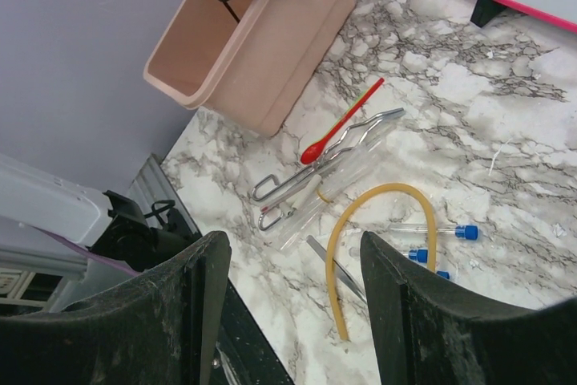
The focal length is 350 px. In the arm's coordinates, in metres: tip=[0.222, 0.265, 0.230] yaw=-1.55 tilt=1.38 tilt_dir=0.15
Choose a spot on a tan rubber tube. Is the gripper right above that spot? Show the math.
Tan rubber tube: at (387, 188)
Spot straight below the gripper: (442, 305)
Gap right in the image ≈ -0.034 m
Gap up in the image ≈ 0.125 m
Image right, in the arm's axes = (cos(yaw), sin(yaw)) = (cos(-1.55), sin(-1.55)) = (0.021, -1.000)
Image up, in the arm's axes = (-sin(yaw), cos(yaw)) = (1.000, 0.021)
Move = gap right × image right + gap up × image up = -0.034 × (0.021, -1.000) + 0.125 × (1.000, 0.021) = (0.124, 0.037) m
Goal = tip + move = (0.222, 0.265) + (0.124, 0.037) = (0.346, 0.302) m
Length of the move = √(0.124² + 0.037²) = 0.129 m
Lined up (within 0.02 m)? 0.129 ≥ 0.02, so no
